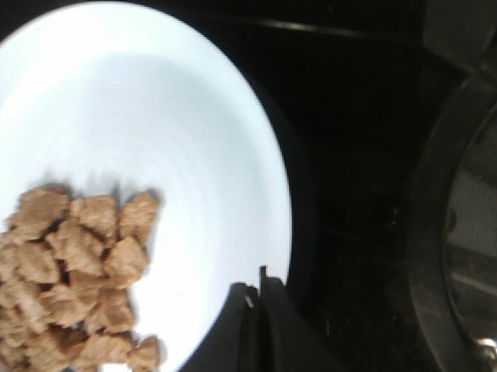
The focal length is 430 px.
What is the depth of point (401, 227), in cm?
15.6
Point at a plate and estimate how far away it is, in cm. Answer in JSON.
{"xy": [106, 97], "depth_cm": 20.2}
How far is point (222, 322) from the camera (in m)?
0.090
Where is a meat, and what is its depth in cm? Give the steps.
Position in the image: (137, 216)
Opposite edges: (130, 236), (146, 192)
Span in pixels = sqrt((146 - 130)^2 + (236 - 192)^2) = 47 px
True span: about 2.1 cm
Distance = focal length * true span / span in pixels = 430 * 2.1 / 47 = 19.2 cm
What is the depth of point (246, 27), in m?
0.184
